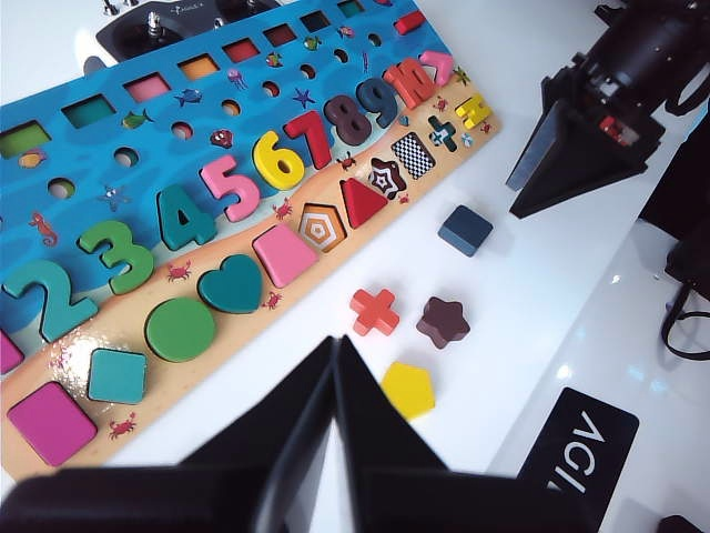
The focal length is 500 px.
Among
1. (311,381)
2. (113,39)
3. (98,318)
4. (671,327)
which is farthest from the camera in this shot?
(671,327)

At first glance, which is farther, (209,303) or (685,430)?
(685,430)

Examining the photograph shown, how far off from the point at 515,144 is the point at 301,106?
0.212 metres

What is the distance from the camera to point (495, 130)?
47.8 cm

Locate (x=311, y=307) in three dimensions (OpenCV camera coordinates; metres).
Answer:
(-0.038, 0.028, 0.354)

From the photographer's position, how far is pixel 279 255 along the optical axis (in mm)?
350

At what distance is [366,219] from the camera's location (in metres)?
0.387

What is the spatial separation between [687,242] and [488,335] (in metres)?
0.267

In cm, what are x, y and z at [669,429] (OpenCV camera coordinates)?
(26.2, 13.8, 43.4)

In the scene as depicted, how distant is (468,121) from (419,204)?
0.104 metres

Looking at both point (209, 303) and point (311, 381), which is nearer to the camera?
point (311, 381)

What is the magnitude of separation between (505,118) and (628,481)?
339 millimetres

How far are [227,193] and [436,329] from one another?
176 mm

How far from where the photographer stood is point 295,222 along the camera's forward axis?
14.57 inches

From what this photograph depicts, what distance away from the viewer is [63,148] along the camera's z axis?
31.8cm

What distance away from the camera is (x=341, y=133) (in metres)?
0.401

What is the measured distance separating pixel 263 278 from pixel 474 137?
0.787 feet

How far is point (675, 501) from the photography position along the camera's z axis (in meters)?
0.406

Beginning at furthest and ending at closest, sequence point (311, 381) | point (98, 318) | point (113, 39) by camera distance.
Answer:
point (113, 39) → point (98, 318) → point (311, 381)

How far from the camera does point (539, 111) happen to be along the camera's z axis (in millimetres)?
522

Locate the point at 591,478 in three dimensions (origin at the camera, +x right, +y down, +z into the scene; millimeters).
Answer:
(175, 162, 389)

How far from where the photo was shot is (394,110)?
16.79 inches
